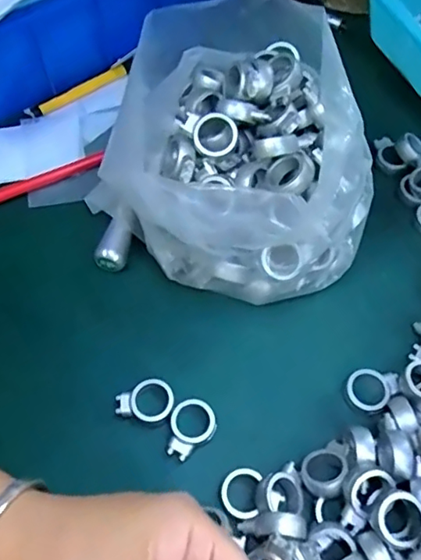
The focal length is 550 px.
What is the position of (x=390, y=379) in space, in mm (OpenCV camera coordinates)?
(108, 60, 334)

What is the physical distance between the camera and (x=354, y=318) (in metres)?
0.361

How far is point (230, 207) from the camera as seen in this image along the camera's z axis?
0.318 m

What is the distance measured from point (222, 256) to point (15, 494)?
0.547 feet

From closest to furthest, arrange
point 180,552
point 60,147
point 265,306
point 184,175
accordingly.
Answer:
point 180,552, point 184,175, point 265,306, point 60,147

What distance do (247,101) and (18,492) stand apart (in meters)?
0.239

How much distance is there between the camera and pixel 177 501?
0.772 feet

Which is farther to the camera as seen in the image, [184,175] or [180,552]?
[184,175]

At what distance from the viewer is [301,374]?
13.53 inches

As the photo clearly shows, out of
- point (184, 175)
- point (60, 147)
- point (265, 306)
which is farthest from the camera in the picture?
point (60, 147)

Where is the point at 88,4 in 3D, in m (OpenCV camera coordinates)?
(-0.092, -0.209, 0.413)

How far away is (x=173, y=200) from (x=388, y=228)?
168mm

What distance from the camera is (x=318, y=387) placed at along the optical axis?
0.340 m

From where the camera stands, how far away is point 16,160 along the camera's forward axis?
0.420m

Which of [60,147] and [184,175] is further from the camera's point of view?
[60,147]

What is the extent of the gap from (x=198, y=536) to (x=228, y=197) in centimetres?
17.9

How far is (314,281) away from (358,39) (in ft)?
0.834

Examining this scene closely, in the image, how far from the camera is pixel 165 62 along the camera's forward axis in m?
0.353

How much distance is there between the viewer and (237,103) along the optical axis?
1.063ft

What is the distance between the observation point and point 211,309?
1.201 feet

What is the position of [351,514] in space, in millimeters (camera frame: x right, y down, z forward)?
(73, 121, 288)

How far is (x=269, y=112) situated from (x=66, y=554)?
0.841 ft

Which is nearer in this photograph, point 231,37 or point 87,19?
point 231,37
